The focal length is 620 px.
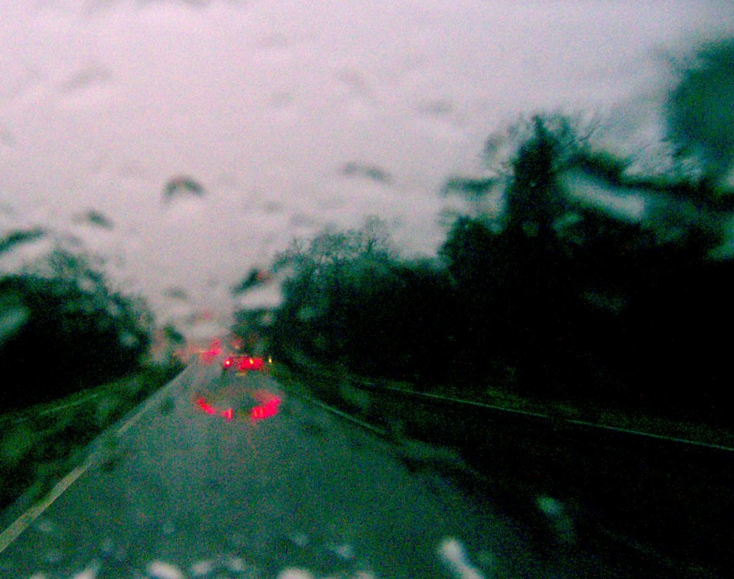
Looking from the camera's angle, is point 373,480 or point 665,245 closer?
point 373,480

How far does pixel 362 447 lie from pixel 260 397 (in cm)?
1935

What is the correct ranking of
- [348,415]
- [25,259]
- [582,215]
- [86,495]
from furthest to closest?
[25,259]
[582,215]
[348,415]
[86,495]

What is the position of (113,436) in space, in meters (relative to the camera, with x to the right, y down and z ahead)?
(-4.53, 2.63, 10.37)

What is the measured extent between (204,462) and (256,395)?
825 inches

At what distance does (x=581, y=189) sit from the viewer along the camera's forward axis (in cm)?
2100

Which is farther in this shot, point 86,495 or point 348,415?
point 348,415

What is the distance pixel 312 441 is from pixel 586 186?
46.3ft

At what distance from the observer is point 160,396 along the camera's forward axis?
2074cm

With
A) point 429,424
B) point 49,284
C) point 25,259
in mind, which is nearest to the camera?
point 429,424

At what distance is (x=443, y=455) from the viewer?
9458 millimetres

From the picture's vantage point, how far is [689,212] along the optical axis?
74.1 feet

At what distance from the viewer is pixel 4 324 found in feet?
73.1

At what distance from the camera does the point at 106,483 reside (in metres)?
6.38

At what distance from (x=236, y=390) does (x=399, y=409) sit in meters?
15.3

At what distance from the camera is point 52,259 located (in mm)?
33773

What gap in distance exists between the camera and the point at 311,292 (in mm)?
67773

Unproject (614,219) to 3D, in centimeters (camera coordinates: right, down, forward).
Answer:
(695, -193, 2104)

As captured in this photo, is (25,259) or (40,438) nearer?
(40,438)

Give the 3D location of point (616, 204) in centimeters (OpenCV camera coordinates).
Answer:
(684, -231, 2067)

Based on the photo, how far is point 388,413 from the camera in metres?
14.4

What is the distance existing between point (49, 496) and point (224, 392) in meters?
22.7

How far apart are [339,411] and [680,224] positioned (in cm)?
1020
